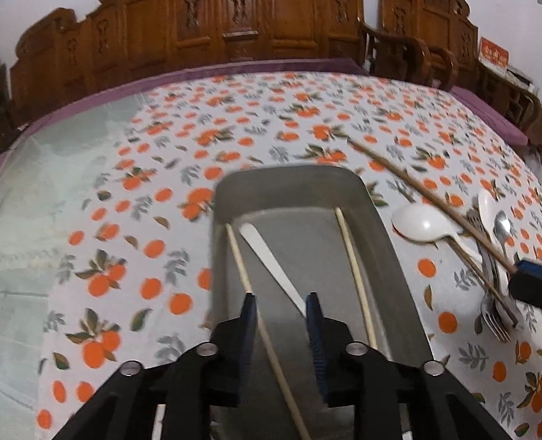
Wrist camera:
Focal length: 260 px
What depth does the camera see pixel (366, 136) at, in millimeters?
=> approximately 352 millimeters
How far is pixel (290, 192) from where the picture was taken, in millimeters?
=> approximately 234 millimeters
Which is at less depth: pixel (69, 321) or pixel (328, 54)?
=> pixel (69, 321)
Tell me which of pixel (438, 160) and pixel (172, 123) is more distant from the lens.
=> pixel (172, 123)
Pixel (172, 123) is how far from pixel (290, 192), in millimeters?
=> approximately 280 millimeters
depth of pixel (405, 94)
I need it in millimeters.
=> approximately 509 millimeters
